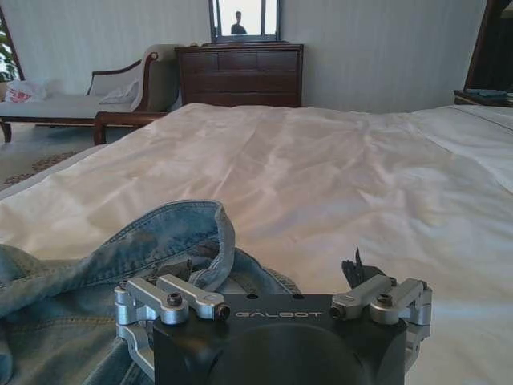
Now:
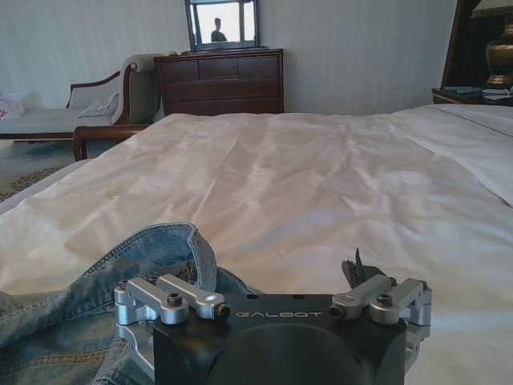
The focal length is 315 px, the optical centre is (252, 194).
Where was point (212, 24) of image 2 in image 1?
[233, 17]
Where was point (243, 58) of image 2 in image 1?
[263, 51]
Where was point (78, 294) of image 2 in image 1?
[101, 262]
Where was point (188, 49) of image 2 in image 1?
[209, 41]
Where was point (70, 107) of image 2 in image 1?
[90, 94]
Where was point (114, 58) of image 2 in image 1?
[135, 47]
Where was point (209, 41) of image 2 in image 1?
[229, 33]
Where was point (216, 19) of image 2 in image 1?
[237, 13]
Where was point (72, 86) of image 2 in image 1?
[94, 73]
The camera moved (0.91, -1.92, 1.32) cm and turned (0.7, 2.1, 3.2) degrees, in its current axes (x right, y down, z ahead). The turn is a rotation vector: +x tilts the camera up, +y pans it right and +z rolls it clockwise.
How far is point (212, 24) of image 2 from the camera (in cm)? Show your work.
In image 1: (233, 17)
Lens distortion: small
Without the rotation = (233, 17) rotated by (-0.7, -2.1, -3.2) degrees = (212, 23)
Shift in y = 23 − 24 = -1 px, too small to triangulate
Estimated depth ≈ 307.5 cm
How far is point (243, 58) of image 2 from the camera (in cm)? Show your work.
In image 1: (263, 51)
Lens distortion: small
Without the rotation = (263, 51) rotated by (-0.7, -2.1, -3.2) degrees = (244, 56)
Shift in y = 56 − 58 = -2 px, too small to triangulate
Estimated depth ≈ 276.0 cm
